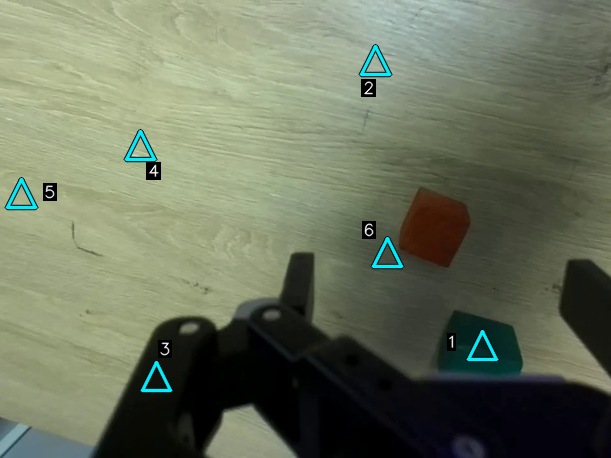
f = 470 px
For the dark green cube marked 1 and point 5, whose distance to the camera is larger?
Of the dark green cube marked 1 and point 5, the camera is farther from point 5.
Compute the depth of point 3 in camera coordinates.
Measured from the camera, point 3 is 9 cm away.
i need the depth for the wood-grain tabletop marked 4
The wood-grain tabletop marked 4 sits 40 cm from the camera.
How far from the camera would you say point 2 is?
The camera is separated from point 2 by 33 cm.
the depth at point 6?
From where the picture was taken, point 6 is about 38 cm away.
